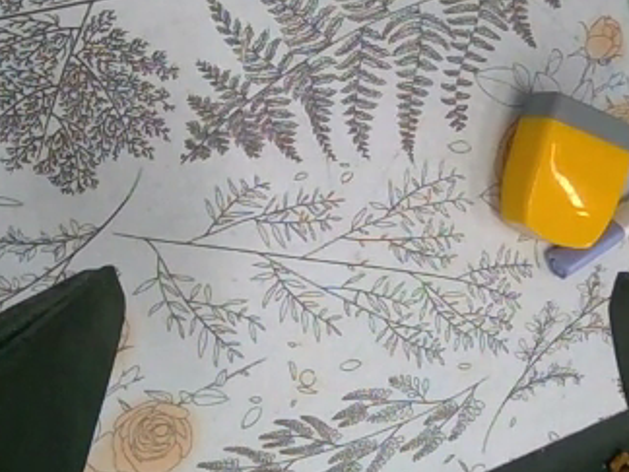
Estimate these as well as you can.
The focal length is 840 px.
Distance of the yellow eraser at (567, 162) from the lens?
Options: 44.8 cm | 20.9 cm | 30.6 cm
30.6 cm
Would the yellow eraser at (567, 162) go between two walls 3 cm apart?
Options: No | Yes
No
For this image, determine the depth of the blue cap at (567, 259).
Options: 52.5 cm | 32.7 cm
32.7 cm
